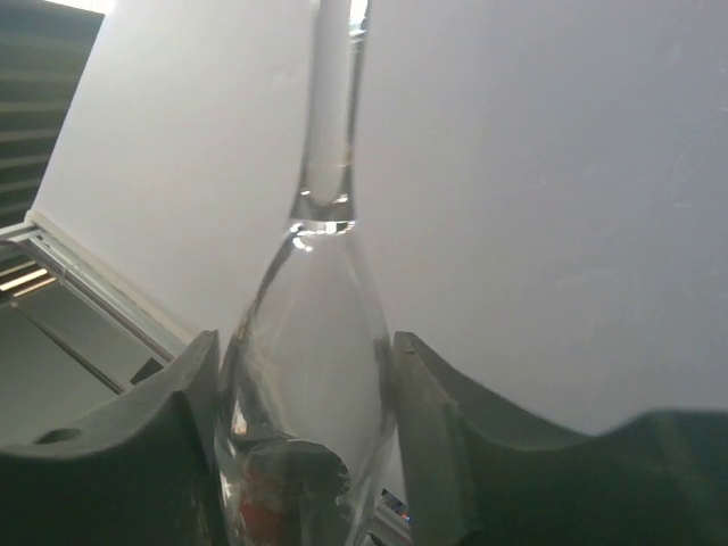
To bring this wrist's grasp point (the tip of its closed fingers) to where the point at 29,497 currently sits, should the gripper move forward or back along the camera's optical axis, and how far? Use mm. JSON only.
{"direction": "back", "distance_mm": 111}

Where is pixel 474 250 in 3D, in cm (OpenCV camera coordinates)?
(12.1, -2.4, 55.9)

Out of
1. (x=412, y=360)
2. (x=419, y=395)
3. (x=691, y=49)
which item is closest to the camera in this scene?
(x=419, y=395)

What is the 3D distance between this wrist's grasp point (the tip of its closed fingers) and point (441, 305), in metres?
0.455

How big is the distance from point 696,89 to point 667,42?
50 millimetres

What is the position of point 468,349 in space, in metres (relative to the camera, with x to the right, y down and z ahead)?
(0.122, 0.092, 0.601)

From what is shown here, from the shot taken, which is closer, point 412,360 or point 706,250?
point 412,360

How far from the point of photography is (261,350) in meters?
0.130

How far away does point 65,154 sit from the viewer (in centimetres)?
66.2

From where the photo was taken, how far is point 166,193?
64.5 cm

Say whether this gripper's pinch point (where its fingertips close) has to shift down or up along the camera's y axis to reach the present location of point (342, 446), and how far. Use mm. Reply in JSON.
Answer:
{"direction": "down", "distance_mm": 29}

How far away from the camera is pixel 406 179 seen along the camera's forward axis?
54.9cm

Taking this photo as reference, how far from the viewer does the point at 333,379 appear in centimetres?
13.4

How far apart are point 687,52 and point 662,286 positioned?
0.220 m

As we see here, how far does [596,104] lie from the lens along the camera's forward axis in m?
0.486

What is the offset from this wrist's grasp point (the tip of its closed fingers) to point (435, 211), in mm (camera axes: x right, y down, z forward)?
(98, -87, 406)

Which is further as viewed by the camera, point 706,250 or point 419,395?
point 706,250

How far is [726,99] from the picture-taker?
18.29 inches

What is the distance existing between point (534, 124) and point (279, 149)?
0.282 meters

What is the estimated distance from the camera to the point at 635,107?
48.1cm

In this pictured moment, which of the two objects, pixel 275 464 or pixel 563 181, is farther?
pixel 563 181

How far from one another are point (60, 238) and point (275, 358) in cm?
73.2

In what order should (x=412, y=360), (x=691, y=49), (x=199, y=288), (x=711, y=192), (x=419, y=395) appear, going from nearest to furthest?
(x=419, y=395) < (x=412, y=360) < (x=691, y=49) < (x=711, y=192) < (x=199, y=288)

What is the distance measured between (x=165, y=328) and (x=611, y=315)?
23.27 inches

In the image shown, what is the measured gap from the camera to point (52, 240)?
2.316 feet

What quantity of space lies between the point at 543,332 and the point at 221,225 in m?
0.417

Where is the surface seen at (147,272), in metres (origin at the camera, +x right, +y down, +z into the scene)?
(-0.319, -0.001, 0.697)
